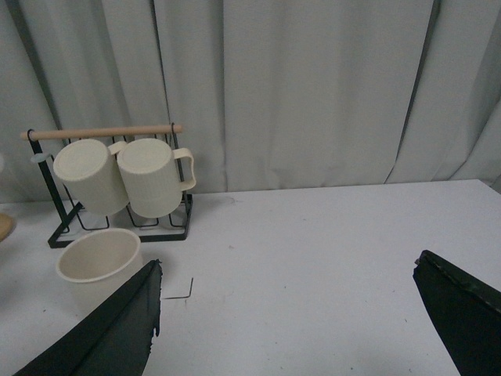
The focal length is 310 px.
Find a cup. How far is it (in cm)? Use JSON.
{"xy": [99, 262], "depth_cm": 41.7}
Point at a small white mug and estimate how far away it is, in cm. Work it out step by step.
Position in the image: (153, 187)
Opposite edges: (148, 138), (170, 212)
Size in the image = √((170 − 148)² + (212 − 138)²) = 77 px
Real size ≈ 11.8 cm
Distance from the camera = focal length × real size / size in the image = 310 × 11.8 / 77 = 47.5 cm
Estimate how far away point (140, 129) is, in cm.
49.0
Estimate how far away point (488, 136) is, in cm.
59.9
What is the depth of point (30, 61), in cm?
49.2
